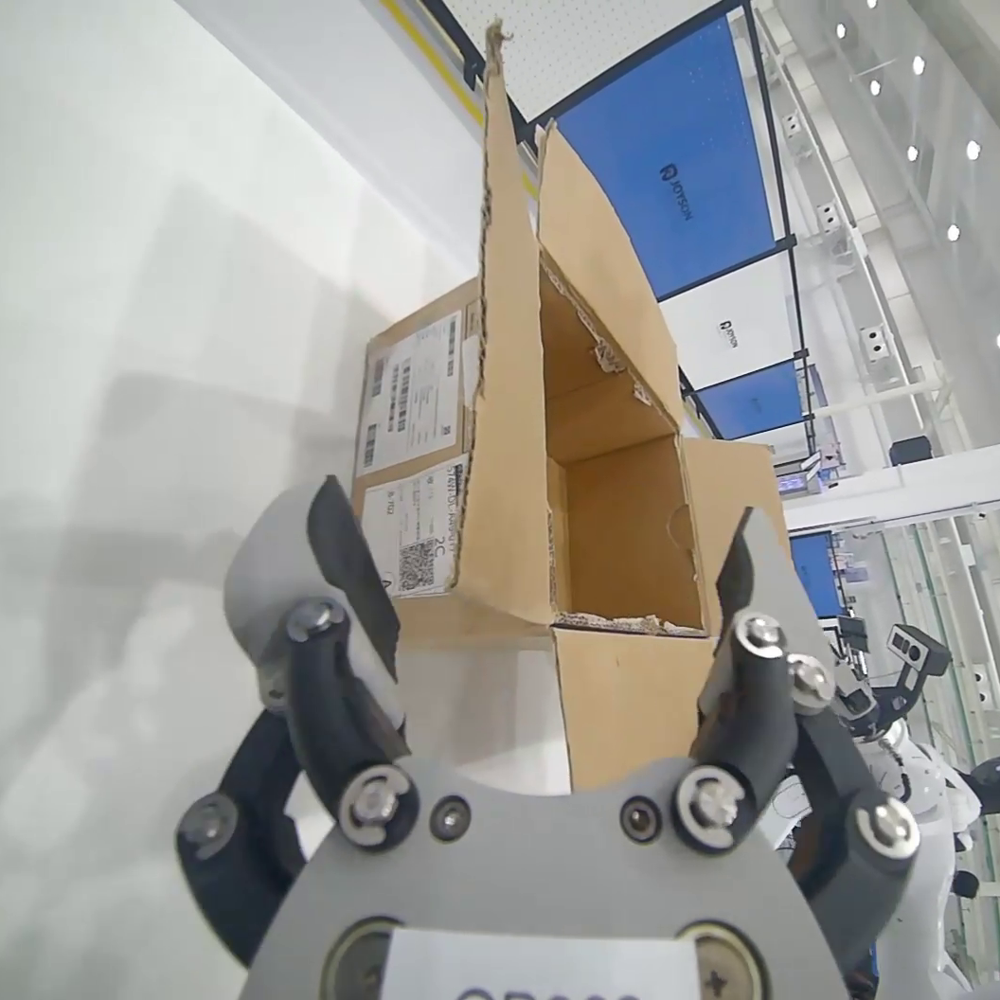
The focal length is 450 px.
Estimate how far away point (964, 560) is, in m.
6.093
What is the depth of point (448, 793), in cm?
6.3
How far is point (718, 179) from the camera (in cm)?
236.5
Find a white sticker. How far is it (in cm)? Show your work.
Position in the image: (411, 519)
Opposite edges: (402, 597), (415, 476)
Size in pixels = √((415 − 402)² + (597 − 476)²) = 122 px
True size ≈ 7.3 cm
Distance = focal length × true size ÷ size in pixels = 450 × 7.3 ÷ 122 = 26.9 cm
